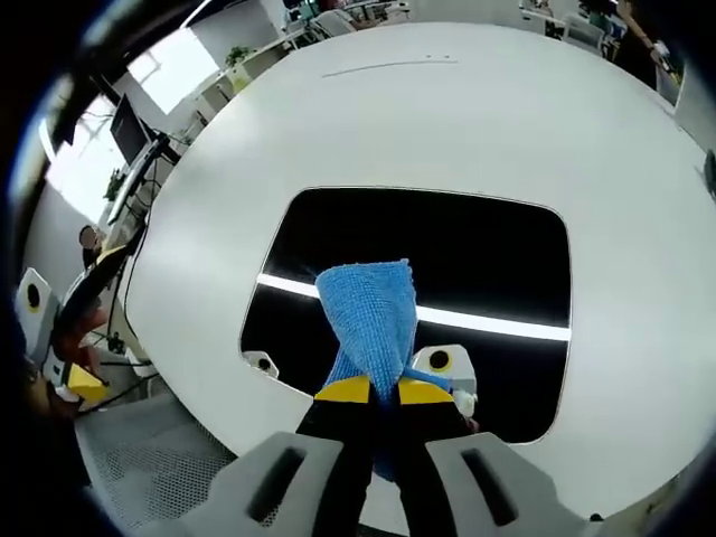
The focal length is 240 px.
Pixel (282,126) closer than the blue cleaning cloth? Reply YES or NO. Not visible? Then just say "absent".
=> NO
Give a pixel on a white round table, and its distance along the optical axis in cm. Not visible? Then just say "absent".
=> (448,123), 19 centimetres
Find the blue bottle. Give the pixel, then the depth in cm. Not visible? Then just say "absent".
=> absent
